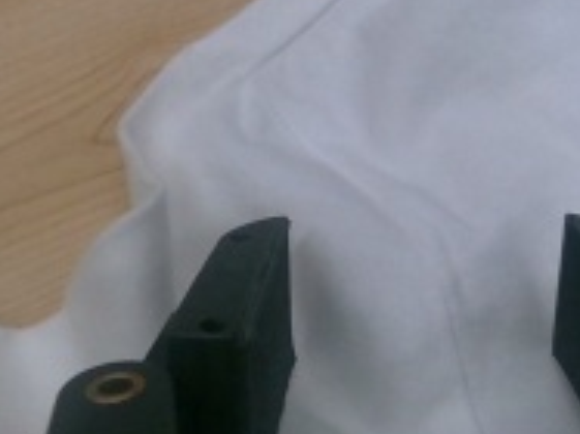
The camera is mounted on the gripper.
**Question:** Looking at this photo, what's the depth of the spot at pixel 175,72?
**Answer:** around 146 millimeters

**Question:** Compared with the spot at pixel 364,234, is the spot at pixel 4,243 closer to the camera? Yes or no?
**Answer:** no

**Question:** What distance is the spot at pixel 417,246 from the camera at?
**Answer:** around 105 millimeters

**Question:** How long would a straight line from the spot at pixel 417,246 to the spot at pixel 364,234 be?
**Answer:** around 9 millimeters

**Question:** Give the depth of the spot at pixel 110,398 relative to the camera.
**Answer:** around 66 millimeters

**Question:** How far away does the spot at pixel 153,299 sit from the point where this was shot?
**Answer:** around 104 millimeters

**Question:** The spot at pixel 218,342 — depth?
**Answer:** around 69 millimeters

